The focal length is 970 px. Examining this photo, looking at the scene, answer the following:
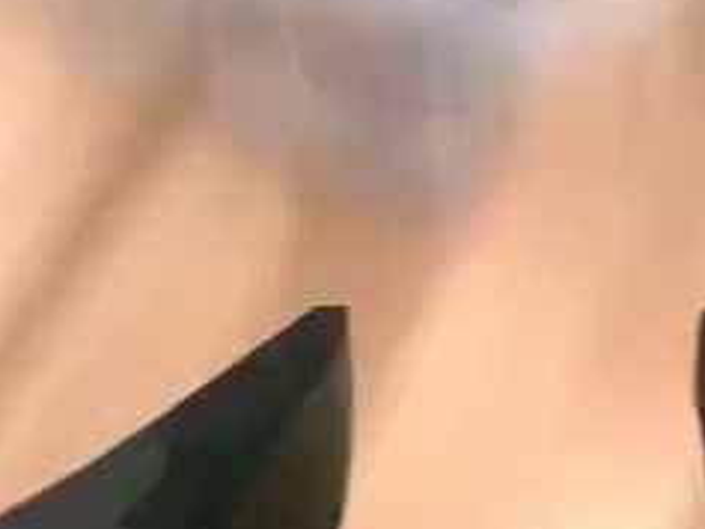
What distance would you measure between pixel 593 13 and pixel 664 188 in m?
0.172

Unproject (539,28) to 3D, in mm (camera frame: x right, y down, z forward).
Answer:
(30, -37, 148)

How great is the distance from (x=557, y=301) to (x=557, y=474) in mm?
52

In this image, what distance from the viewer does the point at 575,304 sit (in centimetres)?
29.0

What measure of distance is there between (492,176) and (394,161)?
32 mm

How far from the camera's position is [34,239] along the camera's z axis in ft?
0.961

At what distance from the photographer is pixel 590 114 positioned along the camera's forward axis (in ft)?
1.049

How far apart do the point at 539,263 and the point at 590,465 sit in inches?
2.47

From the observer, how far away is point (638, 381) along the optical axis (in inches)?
11.01

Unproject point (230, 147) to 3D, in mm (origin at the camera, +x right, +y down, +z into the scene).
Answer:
(-38, -38, 308)

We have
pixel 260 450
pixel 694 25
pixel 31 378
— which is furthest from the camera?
pixel 694 25

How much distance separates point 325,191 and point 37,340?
9.3 cm

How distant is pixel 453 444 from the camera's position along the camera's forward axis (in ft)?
0.887

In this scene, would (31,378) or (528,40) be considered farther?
(31,378)

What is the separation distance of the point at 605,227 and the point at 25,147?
183mm

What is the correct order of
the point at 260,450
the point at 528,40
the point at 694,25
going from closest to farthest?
the point at 260,450
the point at 528,40
the point at 694,25

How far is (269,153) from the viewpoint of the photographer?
0.307 meters

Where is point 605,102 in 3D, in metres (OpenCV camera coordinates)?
(0.087, -0.056, 0.322)

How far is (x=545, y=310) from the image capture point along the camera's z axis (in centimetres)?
28.8

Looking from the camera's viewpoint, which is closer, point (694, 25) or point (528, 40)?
point (528, 40)

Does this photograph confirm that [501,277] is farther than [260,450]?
Yes

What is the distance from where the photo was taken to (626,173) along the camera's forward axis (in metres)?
0.310

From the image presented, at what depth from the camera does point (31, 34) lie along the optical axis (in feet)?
1.061
